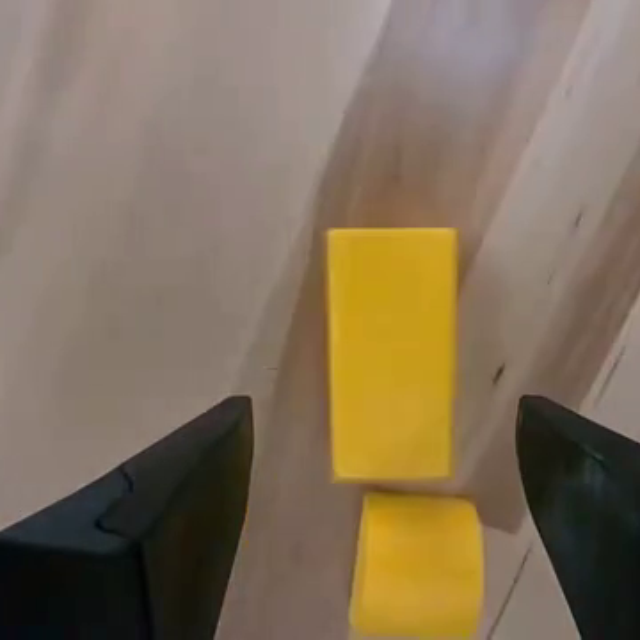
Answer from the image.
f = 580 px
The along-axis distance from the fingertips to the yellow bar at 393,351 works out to 0.026 meters.
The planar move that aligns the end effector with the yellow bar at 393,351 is 0.003 meters right and 0.004 meters up.
